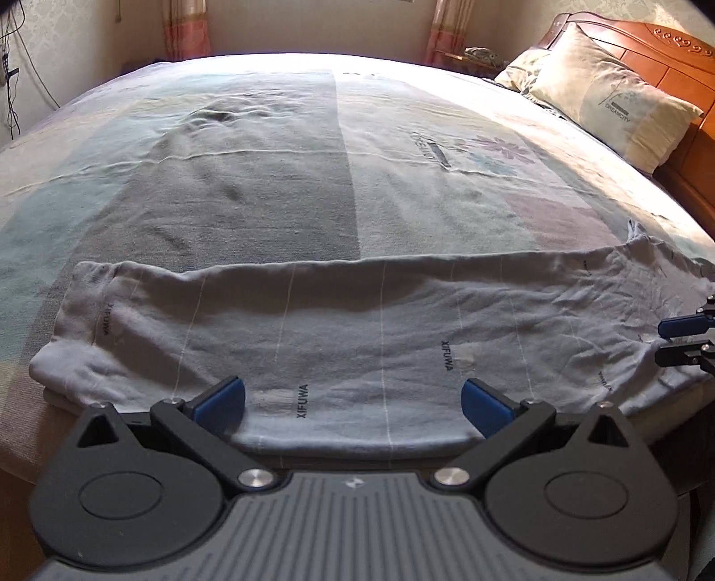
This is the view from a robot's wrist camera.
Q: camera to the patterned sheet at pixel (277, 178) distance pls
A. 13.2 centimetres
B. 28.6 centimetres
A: B
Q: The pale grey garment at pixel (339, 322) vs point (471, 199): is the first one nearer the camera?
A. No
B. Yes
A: B
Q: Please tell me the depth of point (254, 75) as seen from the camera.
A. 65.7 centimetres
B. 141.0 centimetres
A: A
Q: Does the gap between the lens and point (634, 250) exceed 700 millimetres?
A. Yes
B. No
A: B
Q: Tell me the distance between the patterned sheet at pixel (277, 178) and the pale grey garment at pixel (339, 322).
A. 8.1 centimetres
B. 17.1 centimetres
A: B
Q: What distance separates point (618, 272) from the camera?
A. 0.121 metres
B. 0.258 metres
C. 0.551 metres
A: B
